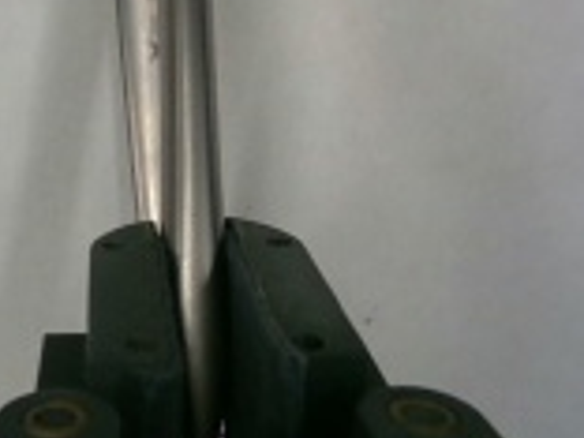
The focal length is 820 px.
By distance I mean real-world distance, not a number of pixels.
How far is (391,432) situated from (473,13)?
0.104 m

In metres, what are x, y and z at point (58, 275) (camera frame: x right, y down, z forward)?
(-0.042, 0.010, 0.141)

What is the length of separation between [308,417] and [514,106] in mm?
97

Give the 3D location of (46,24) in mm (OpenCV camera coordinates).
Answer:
(-45, -36, 145)

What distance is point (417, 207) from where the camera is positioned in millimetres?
150

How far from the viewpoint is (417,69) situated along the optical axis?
0.500ft

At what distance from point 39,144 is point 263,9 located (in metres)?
0.048

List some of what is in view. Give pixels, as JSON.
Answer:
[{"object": "metal utensil", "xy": [185, 9]}]

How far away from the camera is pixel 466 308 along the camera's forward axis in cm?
15.0

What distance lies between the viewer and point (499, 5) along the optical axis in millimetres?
155

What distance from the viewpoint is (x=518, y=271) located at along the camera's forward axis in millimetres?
151

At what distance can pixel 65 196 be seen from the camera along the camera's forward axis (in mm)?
143

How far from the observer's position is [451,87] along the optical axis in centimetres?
15.3

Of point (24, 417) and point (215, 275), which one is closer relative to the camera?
point (24, 417)

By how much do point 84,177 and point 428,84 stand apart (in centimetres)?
6.4

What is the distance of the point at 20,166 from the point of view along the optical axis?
14.2cm

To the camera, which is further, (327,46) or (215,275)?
(327,46)

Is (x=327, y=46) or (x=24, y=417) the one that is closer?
(x=24, y=417)
